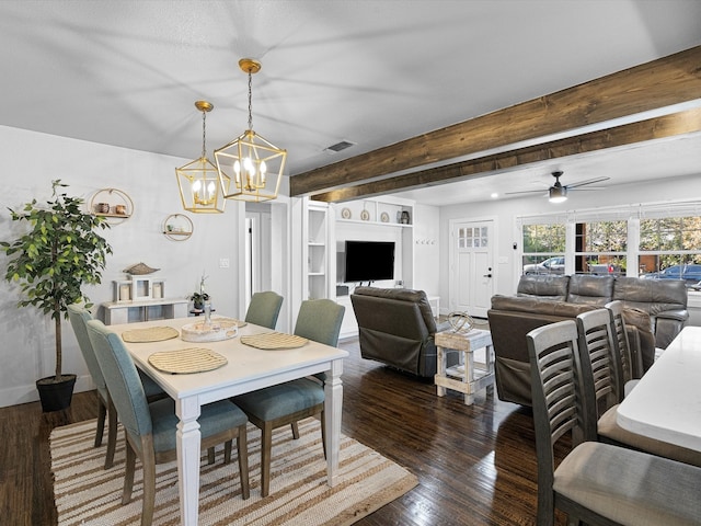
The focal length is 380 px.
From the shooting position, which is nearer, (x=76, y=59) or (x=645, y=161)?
(x=76, y=59)

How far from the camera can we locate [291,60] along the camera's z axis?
2215 millimetres

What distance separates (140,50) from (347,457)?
2708 millimetres

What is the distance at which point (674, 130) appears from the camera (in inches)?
110

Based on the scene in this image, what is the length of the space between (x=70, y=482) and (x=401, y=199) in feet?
20.5

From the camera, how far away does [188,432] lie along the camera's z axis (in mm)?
1614

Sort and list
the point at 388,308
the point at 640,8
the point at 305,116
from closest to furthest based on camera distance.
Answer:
the point at 640,8 → the point at 305,116 → the point at 388,308

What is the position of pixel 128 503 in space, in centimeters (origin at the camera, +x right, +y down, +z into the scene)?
(-116, 125, 199)

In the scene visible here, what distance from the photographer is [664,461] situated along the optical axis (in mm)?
1317

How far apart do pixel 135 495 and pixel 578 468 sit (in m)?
2.16

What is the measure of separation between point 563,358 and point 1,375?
4.38 meters

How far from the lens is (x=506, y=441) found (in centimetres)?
270

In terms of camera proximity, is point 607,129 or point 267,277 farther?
point 267,277

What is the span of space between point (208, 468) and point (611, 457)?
2.14m

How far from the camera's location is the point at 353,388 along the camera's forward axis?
12.4 ft

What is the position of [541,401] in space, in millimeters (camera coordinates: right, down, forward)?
(645, 468, 1290)

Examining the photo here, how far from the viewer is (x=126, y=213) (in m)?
3.95

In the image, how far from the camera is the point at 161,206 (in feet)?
13.8

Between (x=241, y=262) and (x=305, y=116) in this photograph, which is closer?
(x=305, y=116)

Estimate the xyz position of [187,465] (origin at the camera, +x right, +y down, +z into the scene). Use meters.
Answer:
(-0.69, 0.85, 1.62)

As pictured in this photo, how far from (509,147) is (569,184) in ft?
12.5

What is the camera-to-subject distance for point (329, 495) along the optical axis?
2.08 metres

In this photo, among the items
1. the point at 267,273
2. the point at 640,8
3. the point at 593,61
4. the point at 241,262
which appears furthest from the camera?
the point at 267,273
